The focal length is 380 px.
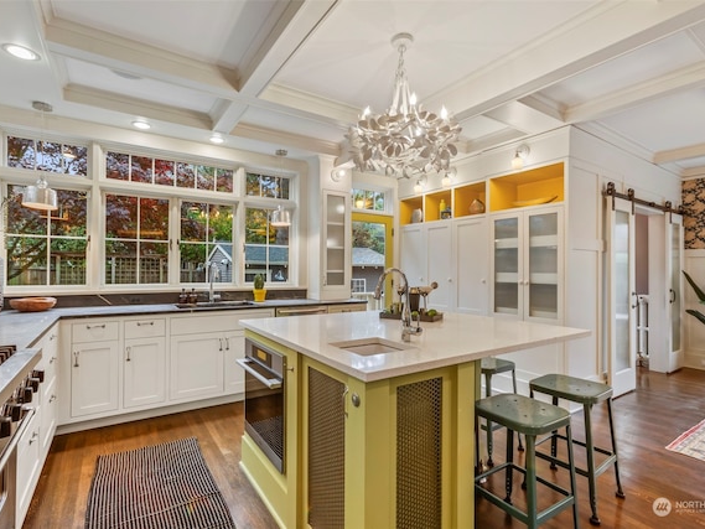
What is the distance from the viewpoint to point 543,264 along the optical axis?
3.78 metres

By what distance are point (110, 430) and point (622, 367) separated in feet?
16.5

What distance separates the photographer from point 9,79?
2.63m

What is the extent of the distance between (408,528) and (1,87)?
12.7 ft

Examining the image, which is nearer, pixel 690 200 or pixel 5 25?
pixel 5 25

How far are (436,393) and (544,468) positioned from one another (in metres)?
1.55

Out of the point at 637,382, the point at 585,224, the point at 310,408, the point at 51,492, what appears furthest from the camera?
the point at 637,382

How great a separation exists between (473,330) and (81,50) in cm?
292

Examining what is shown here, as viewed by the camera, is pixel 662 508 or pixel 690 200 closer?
pixel 662 508

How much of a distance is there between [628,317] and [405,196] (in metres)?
3.02

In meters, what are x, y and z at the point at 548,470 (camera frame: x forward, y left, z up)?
(2.55, -1.32, -1.38)

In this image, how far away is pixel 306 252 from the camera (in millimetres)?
4751

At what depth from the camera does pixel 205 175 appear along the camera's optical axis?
4207 millimetres

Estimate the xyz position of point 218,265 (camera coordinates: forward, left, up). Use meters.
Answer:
(4.27, 1.53, -0.01)

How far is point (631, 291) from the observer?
13.8ft

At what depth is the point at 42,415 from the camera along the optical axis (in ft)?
7.42

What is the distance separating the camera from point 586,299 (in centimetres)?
367

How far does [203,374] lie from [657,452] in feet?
12.2

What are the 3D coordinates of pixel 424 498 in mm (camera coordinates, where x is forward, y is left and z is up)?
(1618, -307, -1005)

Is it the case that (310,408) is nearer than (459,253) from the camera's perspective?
Yes

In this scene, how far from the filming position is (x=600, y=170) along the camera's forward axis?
12.6 ft

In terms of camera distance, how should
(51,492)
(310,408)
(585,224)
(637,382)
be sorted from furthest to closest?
1. (637,382)
2. (585,224)
3. (51,492)
4. (310,408)

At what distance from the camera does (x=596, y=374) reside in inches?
149
